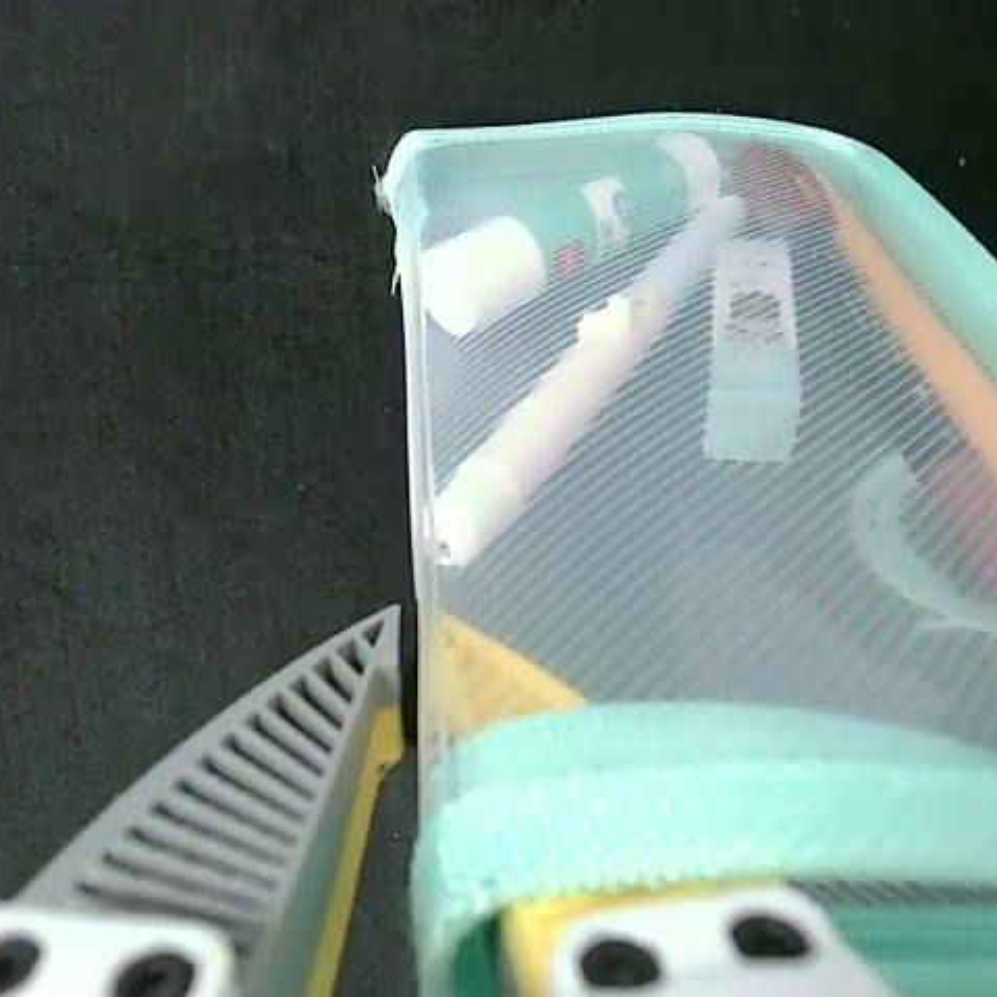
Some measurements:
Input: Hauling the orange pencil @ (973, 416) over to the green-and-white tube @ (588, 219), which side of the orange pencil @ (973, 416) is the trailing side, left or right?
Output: Right
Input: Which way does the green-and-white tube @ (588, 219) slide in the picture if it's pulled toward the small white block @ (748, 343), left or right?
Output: Right
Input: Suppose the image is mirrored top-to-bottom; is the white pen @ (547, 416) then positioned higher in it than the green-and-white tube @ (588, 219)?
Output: Yes
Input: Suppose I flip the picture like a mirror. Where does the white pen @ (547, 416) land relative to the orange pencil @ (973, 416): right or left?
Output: Right
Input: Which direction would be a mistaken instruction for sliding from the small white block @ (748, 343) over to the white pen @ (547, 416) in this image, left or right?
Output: Right
